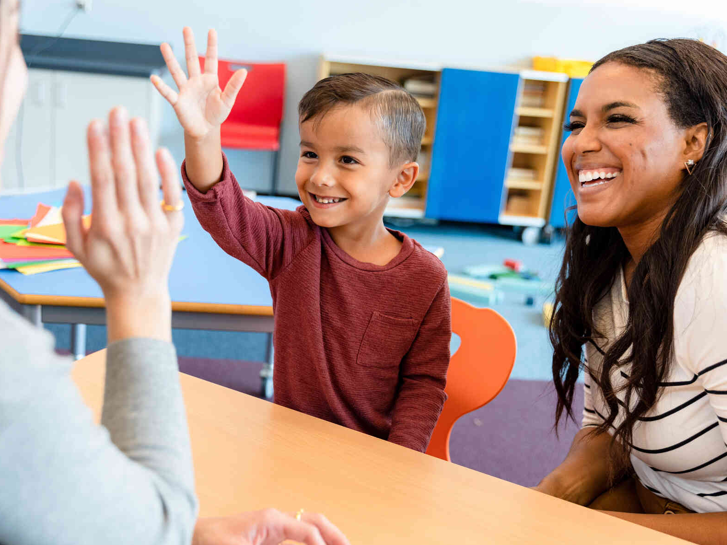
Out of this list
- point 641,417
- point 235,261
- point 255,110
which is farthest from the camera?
point 255,110

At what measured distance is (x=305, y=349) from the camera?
143 centimetres

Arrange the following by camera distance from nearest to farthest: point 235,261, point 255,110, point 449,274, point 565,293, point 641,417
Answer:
point 641,417, point 565,293, point 235,261, point 449,274, point 255,110

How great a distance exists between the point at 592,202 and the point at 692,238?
0.64 feet

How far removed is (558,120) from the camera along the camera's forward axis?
552cm

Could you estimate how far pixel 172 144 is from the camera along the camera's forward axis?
18.2 feet

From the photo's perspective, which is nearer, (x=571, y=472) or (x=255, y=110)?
(x=571, y=472)

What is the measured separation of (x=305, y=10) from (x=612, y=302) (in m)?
4.56

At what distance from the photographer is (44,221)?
1.98 metres

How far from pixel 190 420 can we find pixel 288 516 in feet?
1.14

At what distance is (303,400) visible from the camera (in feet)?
4.72

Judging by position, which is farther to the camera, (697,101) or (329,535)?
(697,101)

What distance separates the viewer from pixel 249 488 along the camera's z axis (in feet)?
3.23

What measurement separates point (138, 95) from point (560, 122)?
2909 mm

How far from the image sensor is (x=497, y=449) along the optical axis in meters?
2.70

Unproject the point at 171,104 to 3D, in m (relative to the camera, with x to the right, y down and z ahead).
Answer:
(-0.30, -0.27, 1.20)

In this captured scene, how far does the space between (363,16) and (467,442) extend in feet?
12.3

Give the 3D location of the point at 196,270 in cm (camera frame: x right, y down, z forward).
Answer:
(-41, 0, 187)

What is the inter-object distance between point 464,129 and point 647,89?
13.5 ft

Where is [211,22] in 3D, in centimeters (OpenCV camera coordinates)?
(-107, -176, 539)

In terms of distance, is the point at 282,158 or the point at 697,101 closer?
the point at 697,101

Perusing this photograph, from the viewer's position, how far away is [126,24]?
5272 mm

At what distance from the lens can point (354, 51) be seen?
5.62 m
